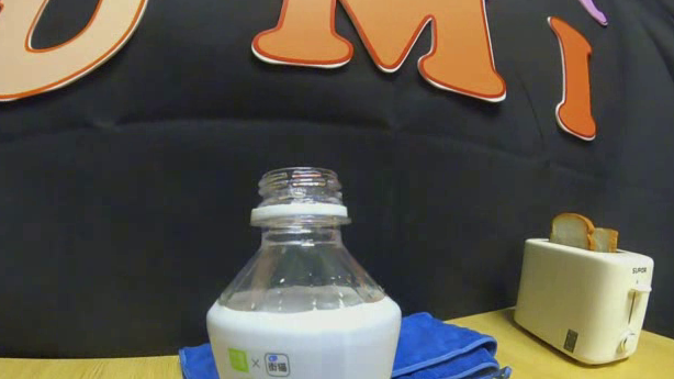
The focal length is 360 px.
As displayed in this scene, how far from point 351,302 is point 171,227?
32.7cm

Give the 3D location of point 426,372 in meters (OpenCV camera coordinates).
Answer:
(0.093, 0.195, 0.289)

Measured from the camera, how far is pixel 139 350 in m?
0.333

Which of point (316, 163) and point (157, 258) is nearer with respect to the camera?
point (157, 258)

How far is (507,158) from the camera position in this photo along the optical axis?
1.625 ft

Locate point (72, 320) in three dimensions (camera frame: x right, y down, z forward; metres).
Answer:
(-0.313, 0.155, 0.301)

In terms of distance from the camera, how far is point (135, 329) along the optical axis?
1.093ft

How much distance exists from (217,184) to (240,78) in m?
0.141

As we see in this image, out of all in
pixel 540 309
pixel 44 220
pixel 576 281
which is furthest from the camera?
pixel 540 309

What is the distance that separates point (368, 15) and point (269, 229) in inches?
17.16

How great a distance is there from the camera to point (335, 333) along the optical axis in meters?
0.073

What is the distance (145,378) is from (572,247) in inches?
22.51

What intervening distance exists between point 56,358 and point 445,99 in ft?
2.121

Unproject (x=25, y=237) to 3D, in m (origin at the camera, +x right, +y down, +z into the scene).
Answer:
(-0.351, 0.034, 0.282)

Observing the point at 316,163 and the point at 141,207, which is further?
the point at 316,163

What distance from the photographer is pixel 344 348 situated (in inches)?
2.89

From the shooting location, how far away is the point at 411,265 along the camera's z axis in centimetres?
46.9

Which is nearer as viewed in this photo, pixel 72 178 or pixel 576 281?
pixel 72 178

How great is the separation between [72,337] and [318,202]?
41.3 centimetres

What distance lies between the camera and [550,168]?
0.516 metres

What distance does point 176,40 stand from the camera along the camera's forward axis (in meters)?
0.349

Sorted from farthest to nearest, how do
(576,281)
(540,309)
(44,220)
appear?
(540,309) → (576,281) → (44,220)

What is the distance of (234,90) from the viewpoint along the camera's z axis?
0.375 m
